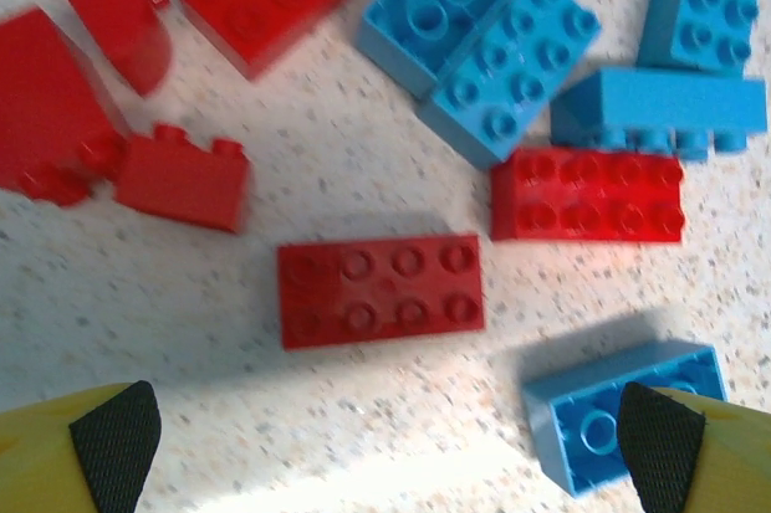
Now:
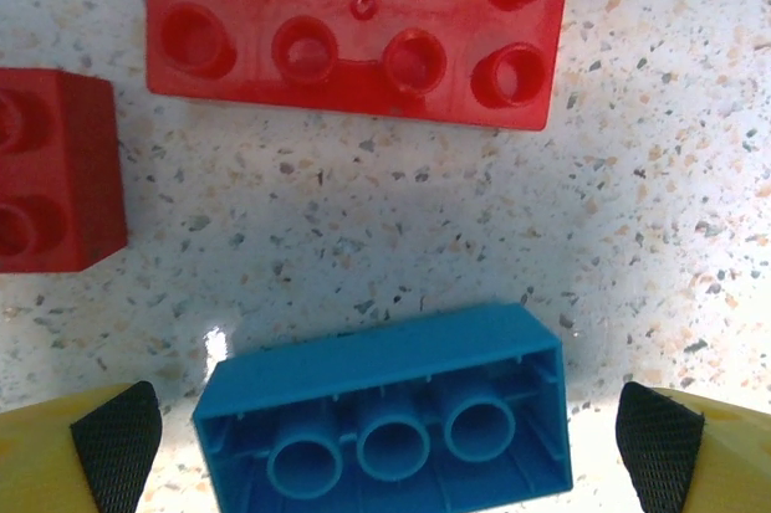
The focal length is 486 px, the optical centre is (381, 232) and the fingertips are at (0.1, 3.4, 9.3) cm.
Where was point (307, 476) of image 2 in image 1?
[597, 440]
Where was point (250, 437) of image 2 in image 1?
[572, 416]
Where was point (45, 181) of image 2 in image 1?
[469, 287]
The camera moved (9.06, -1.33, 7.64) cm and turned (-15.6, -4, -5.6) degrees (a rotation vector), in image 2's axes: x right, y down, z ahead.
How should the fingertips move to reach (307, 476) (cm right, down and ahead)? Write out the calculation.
Match in image 1: (597, 440)
Lens distortion: small
With the camera's turn undone = (597, 440) rotated by (15.6, 4, 5.6) degrees = (605, 321)
Disparity in x = 605 - 307 = 298 px
Pixels from centre = 605 - 381 = 224 px
Depth = (focal length · move right - pixels from centre · move ahead) / disparity = (486 · 9.06 - 224 · 7.64) / 298 = (4403.16 - 1711.36) / 298 = 2691.8 / 298 = 9.0 cm
Right of the camera = (x - centre x) · depth / focal length = (307 - 381) · 9.0 / 486 = -1.4 cm
Down from the camera = (y - centre y) · depth / focal length = (476 - 232) · 9.0 / 486 = 4.5 cm
From the fingertips = (right, down, depth) - fingertips = (-1.4, 4.5, 9.0) - (0.1, 3.4, 9.3) = (-1.5, 1.1, -0.3) cm
Would the fingertips close on that exact spot? yes
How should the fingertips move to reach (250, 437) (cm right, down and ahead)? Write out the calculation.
Match in image 1: (572, 416)
Lens distortion: small
With the camera's turn undone = (572, 416) rotated by (15.6, 4, 5.6) degrees = (586, 297)
Disparity in x = 586 - 250 = 336 px
Pixels from centre = 586 - 381 = 205 px
Depth = (focal length · move right - pixels from centre · move ahead) / disparity = (486 · 9.06 - 205 · 7.64) / 336 = (4403.16 - 1566.2) / 336 = 2836.96 / 336 = 8.4 cm
Right of the camera = (x - centre x) · depth / focal length = (250 - 381) · 8.4 / 486 = -2.3 cm
Down from the camera = (y - centre y) · depth / focal length = (437 - 232) · 8.4 / 486 = 3.5 cm
From the fingertips = (right, down, depth) - fingertips = (-2.3, 3.5, 8.4) - (0.1, 3.4, 9.3) = (-2.4, 0.1, -0.9) cm
Would the fingertips close on that exact spot? maybe
